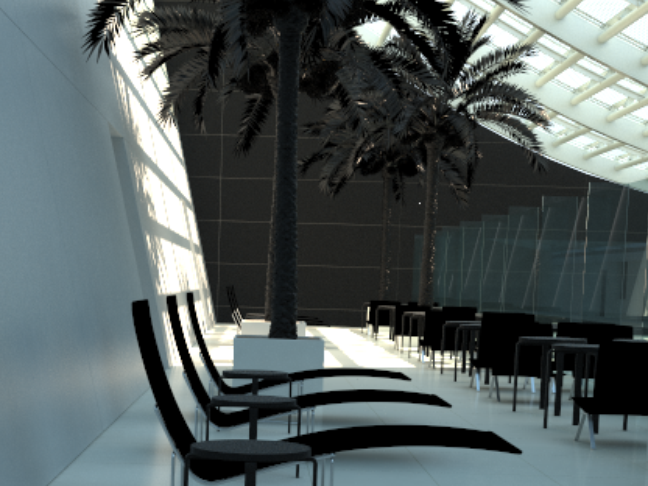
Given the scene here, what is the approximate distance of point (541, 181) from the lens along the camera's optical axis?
40.5 meters

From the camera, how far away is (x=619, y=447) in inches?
440

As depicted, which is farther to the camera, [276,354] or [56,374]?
[276,354]

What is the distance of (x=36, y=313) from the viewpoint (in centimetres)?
898

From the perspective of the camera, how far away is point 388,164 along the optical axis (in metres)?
36.9

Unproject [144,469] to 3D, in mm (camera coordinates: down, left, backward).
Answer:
(1502, 1199, -8912)

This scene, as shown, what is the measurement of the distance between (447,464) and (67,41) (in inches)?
277

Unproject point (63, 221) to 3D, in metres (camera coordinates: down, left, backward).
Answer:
(-0.17, 2.15, -11.23)

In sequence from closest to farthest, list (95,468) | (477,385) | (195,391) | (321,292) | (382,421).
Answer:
(95,468) → (195,391) → (382,421) → (477,385) → (321,292)

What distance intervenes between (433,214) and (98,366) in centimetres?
1784

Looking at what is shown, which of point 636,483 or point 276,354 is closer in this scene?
point 636,483

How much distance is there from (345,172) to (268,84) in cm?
1680

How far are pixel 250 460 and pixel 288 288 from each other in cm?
949

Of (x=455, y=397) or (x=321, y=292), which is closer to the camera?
(x=455, y=397)

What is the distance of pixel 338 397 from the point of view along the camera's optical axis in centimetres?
985

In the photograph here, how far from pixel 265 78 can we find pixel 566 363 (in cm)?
748

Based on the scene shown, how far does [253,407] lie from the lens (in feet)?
28.0

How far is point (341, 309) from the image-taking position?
40168mm

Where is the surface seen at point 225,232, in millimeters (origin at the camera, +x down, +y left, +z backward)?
(-268, 2897, -40050)

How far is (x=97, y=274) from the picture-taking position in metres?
12.8

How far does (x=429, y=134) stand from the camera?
93.2ft

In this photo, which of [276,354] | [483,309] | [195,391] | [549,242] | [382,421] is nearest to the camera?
[195,391]

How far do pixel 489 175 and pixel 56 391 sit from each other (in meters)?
32.2
